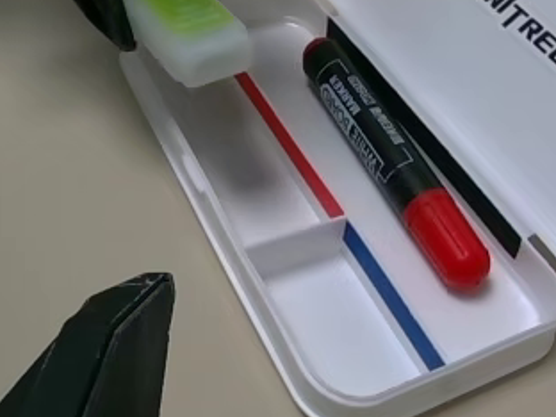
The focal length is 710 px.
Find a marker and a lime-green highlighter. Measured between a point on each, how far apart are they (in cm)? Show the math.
Marker: at (391, 159), depth: about 23.6 cm
Lime-green highlighter: at (188, 31), depth: about 19.9 cm
Offset across the image: about 6.8 cm
Depth offset = 23.6 - 19.9 = 3.7 cm
Distance = sqrt(offset across the image^2 + depth offset^2) = sqrt(6.8^2 + 3.7^2) = 7.7 cm
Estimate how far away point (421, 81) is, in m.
0.26
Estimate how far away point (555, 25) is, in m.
0.23
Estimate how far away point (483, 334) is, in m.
0.20
